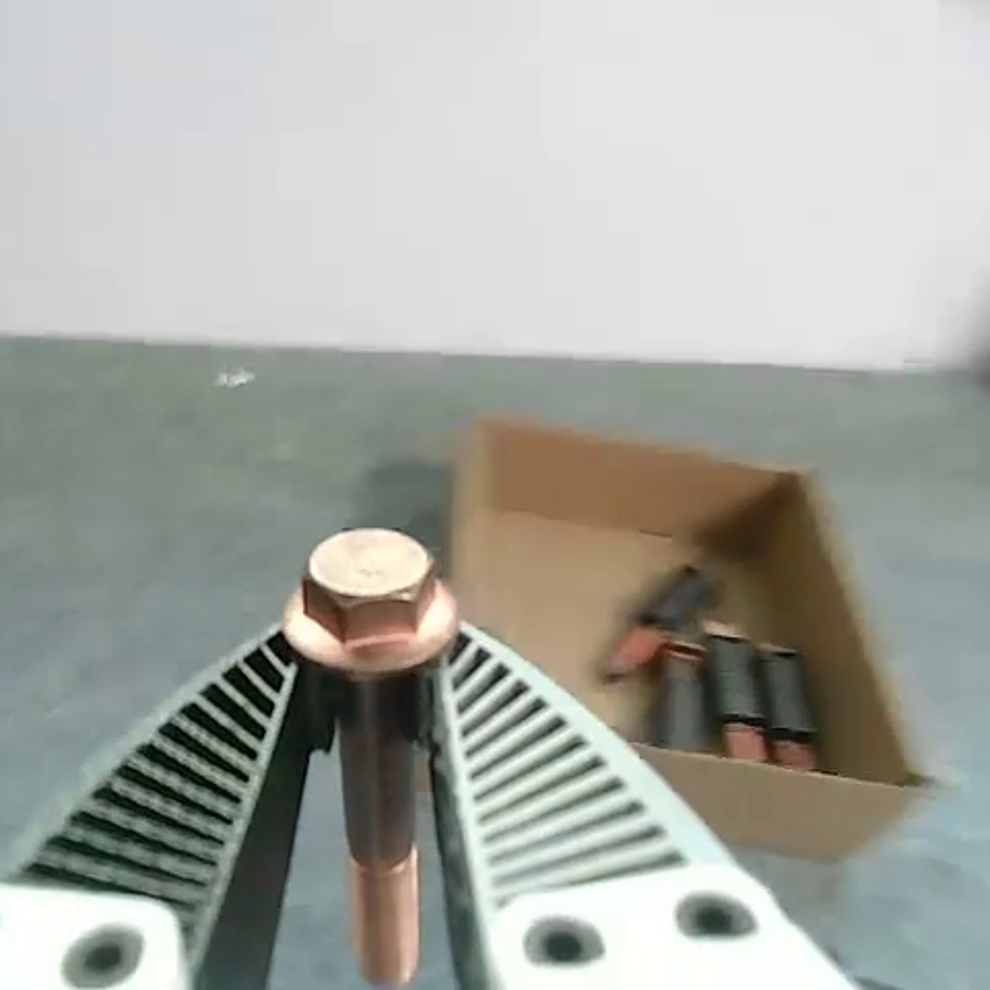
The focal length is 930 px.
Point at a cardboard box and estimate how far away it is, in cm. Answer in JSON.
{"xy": [570, 520], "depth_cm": 41.2}
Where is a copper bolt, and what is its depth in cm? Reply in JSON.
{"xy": [372, 613], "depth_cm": 11.3}
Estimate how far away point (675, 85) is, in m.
0.425
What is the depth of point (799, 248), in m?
0.495
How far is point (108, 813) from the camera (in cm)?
9.2
